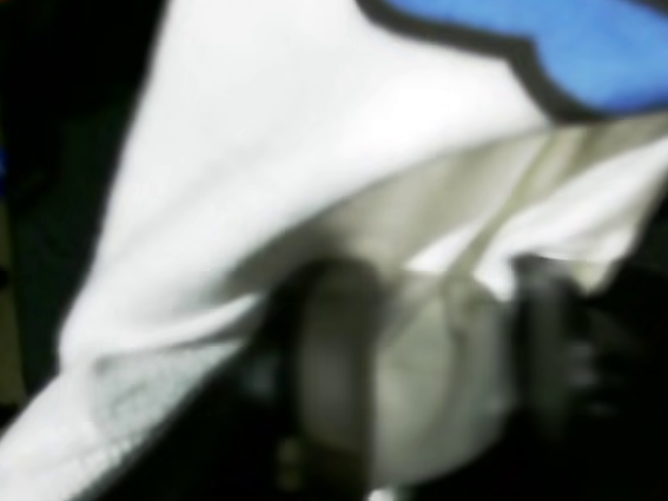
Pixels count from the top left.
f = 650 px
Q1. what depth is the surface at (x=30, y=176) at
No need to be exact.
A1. 24 cm

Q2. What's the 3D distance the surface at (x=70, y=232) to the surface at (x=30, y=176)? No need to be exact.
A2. 4 cm

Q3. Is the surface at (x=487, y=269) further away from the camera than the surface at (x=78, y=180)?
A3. no

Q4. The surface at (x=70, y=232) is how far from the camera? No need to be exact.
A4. 21 cm

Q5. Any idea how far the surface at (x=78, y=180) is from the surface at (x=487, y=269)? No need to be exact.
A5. 16 cm

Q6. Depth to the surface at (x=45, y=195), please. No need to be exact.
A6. 23 cm

